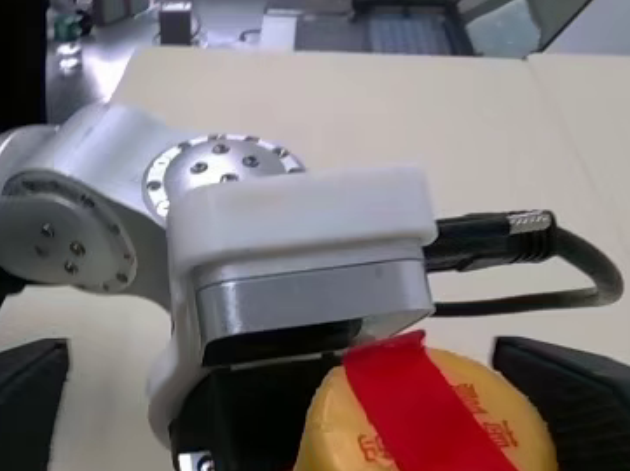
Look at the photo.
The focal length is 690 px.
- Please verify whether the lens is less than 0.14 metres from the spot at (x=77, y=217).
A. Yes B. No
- B. No
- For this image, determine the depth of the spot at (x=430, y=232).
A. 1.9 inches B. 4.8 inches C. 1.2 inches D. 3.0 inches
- B. 4.8 inches
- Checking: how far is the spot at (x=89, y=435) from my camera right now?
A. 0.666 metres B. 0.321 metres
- B. 0.321 metres
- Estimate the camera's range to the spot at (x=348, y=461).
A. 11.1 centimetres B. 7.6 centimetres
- B. 7.6 centimetres
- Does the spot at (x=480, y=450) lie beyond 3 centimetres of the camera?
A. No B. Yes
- B. Yes
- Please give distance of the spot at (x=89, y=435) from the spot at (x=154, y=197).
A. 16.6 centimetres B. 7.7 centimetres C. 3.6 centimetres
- A. 16.6 centimetres
